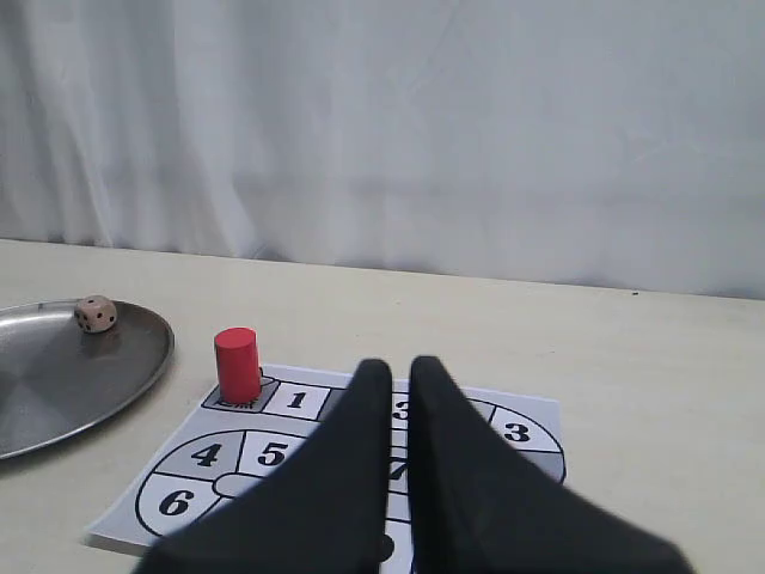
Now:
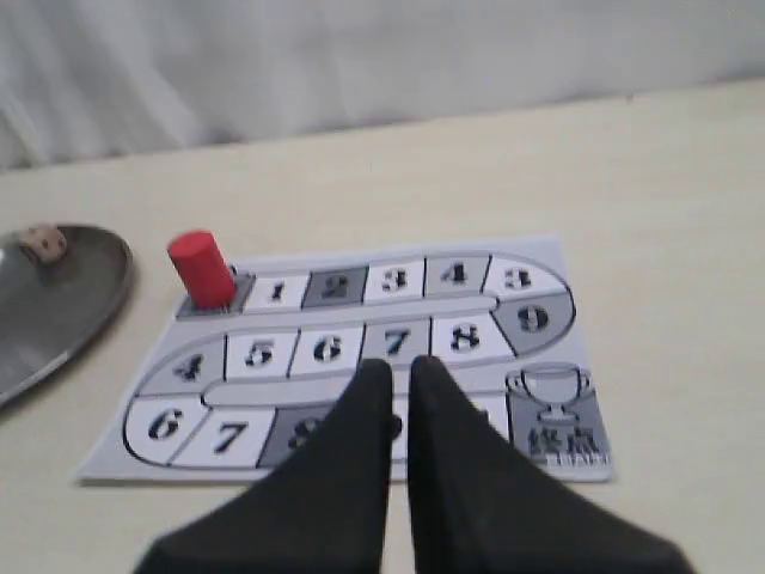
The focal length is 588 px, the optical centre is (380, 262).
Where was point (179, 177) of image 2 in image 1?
[227, 280]
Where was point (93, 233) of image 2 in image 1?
[142, 314]
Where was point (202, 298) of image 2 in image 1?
[230, 392]
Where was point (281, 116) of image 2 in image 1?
[327, 245]
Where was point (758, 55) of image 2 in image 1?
[756, 277]
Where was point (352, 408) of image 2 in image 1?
on the gripper
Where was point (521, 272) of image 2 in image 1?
[521, 426]
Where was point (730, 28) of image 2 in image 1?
[732, 250]
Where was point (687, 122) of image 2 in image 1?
[687, 323]
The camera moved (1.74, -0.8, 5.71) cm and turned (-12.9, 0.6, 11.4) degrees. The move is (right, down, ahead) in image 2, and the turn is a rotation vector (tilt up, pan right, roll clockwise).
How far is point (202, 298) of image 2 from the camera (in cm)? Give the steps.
In image 1: (230, 392)
Lens distortion: small
Corrected for the turn = (230, 392) rotated by (12.9, -0.6, -11.4) degrees = (243, 285)
Parallax in x = 243 − 202 = 41 px
Pixels from centre = 243 − 380 = -137 px
Depth = (focal length × move right − pixels from centre × move ahead) / parallax = (588 × 1.74 − (-137) × 5.71) / 41 = (1023.12 − (-782.27)) / 41 = 1805.39 / 41 = 44.0 cm
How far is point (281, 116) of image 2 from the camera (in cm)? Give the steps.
In image 1: (327, 245)
Lens distortion: small
Corrected for the turn = (327, 245) rotated by (12.9, -0.6, -11.4) degrees = (303, 122)
Parallax in x = 303 − 281 = 22 px
Pixels from centre = 303 − 380 = -77 px
Depth = (focal length × move right − pixels from centre × move ahead) / parallax = (588 × 1.74 − (-77) × 5.71) / 22 = (1023.12 − (-439.67)) / 22 = 1462.79 / 22 = 66.5 cm
